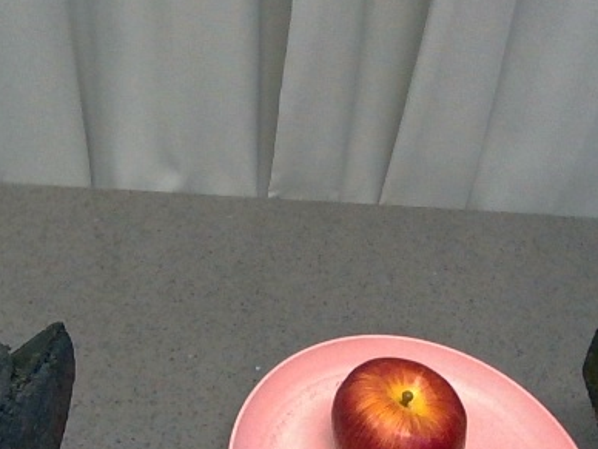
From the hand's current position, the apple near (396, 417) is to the right.
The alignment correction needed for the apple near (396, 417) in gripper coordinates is 0.064 m to the right and 0.200 m down.
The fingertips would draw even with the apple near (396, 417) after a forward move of 0.174 m.
